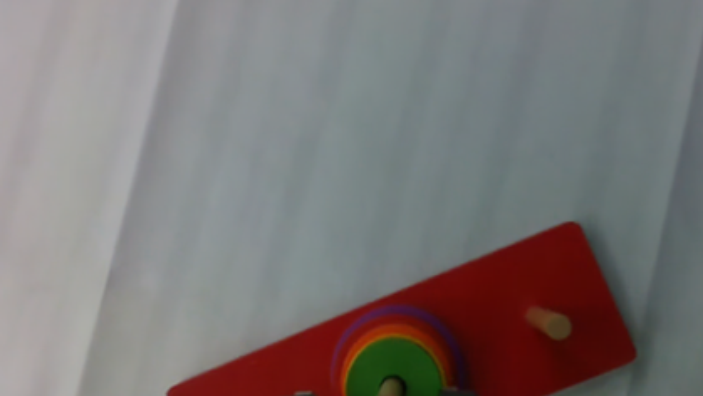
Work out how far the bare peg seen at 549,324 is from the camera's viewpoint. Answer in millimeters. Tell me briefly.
Somewhere near 235 millimeters.

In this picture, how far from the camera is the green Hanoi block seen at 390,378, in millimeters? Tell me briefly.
Maybe 262 millimeters.

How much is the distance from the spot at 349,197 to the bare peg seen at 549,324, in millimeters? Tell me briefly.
111 millimeters

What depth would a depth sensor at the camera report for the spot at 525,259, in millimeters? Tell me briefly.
Roughly 296 millimeters from the viewpoint.

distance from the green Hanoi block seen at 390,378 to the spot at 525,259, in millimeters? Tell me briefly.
The distance is about 76 millimeters.

